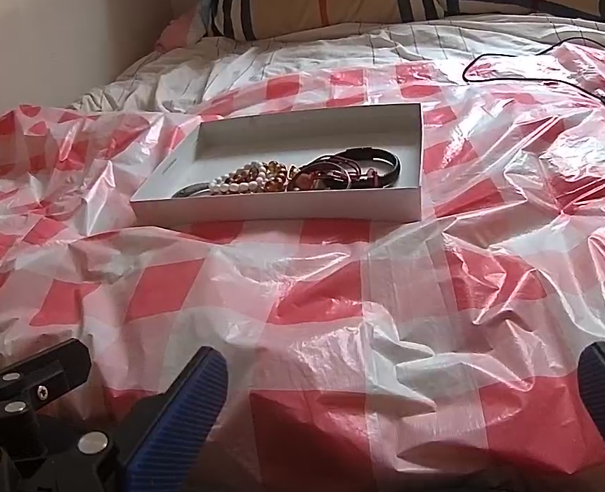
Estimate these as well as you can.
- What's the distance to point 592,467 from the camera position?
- 5.5 inches
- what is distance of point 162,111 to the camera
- 32.0 inches
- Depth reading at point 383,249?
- 11.4 inches
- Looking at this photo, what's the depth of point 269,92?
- 28.3 inches
